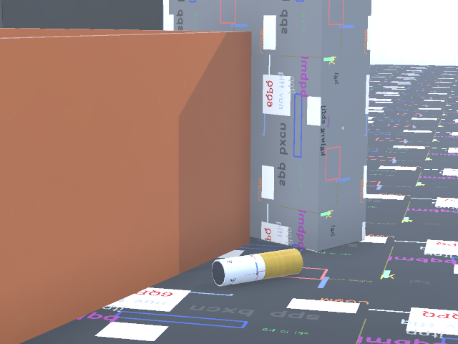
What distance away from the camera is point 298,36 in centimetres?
75.8

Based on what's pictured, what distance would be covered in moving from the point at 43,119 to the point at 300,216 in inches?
11.08

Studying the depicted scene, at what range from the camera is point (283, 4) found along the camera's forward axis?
765mm

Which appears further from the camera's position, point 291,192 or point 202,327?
point 291,192

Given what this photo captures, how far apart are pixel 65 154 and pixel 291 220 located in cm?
25.8

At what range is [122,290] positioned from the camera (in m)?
0.640

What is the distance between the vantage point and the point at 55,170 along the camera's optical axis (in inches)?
22.39

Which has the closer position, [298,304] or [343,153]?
[298,304]

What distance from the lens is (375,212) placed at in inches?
36.41

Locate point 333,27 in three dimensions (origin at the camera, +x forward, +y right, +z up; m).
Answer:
(0.751, 0.080, 0.110)

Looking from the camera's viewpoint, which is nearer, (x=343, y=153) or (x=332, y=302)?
(x=332, y=302)

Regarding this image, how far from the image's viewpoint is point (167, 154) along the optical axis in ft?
2.215

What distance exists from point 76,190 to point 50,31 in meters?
0.299

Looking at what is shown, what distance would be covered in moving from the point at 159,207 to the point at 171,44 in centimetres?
11.1

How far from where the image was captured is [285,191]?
785 mm

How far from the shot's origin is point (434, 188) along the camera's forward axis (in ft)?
3.452

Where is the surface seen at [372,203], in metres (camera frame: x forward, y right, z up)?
(0.967, 0.141, -0.031)
